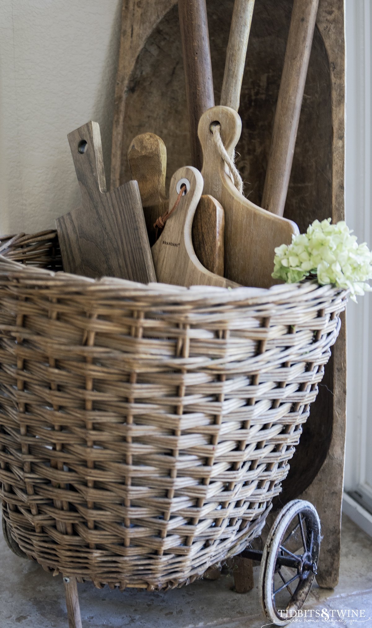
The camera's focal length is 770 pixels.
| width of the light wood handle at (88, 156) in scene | 0.041 meters |
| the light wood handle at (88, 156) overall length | 0.092 meters |
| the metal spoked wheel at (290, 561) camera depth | 1.108 meters |
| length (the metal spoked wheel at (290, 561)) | 0.185 meters |
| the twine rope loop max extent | 0.105 meters |
